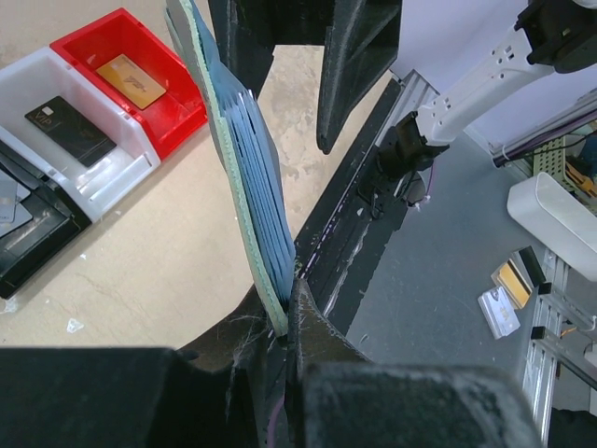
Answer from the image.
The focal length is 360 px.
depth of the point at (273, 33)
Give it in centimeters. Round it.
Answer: 20 cm
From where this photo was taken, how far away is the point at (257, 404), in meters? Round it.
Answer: 0.08 m
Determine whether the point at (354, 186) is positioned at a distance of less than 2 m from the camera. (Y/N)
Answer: Y
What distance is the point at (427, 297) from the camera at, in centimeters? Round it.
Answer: 67 cm
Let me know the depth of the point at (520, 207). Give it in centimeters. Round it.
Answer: 83 cm
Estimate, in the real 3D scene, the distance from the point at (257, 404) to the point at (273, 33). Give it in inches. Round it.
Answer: 7 in
